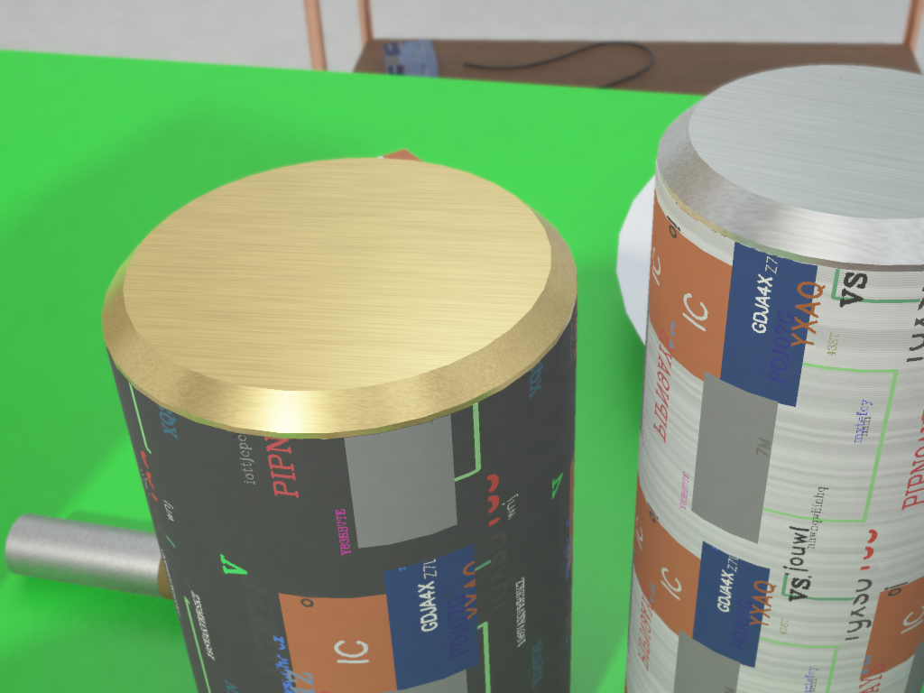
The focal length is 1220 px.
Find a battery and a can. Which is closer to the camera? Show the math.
Battery: at (87, 555), depth ~ 27.7 cm
Can: at (357, 429), depth ~ 16.3 cm
Compare the depths: 16.3 < 27.7
Answer: can
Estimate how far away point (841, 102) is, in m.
0.17
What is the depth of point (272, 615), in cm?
18.7
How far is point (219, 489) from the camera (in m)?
0.17
